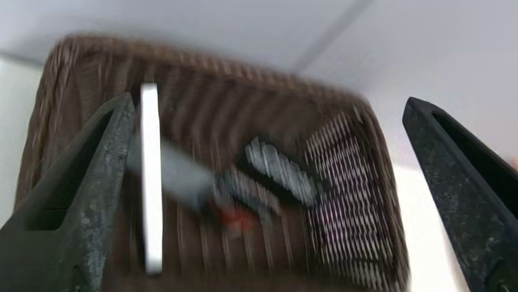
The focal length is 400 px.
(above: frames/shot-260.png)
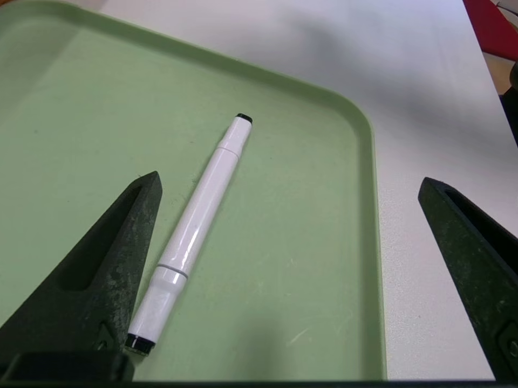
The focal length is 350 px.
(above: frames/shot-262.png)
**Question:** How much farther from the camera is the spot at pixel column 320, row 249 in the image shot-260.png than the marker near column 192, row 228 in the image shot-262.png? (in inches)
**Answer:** 9.3 inches

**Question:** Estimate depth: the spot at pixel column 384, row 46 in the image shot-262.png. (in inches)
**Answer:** 14.2 inches

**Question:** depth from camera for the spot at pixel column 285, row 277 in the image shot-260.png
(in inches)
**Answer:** 14.1 inches

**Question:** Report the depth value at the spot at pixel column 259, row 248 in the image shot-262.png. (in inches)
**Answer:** 7.7 inches

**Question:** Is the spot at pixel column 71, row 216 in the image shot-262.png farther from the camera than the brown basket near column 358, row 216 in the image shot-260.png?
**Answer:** nope

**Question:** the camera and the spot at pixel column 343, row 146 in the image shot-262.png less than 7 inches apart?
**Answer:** nope

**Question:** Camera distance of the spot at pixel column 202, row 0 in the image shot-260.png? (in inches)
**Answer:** 11.9 inches

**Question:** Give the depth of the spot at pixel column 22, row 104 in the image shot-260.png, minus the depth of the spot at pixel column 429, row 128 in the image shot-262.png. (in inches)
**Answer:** 1.8 inches

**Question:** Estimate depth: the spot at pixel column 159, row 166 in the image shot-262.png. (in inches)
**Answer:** 8.2 inches

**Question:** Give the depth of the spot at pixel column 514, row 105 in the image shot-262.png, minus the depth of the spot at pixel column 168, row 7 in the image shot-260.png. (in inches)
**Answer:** 3.2 inches

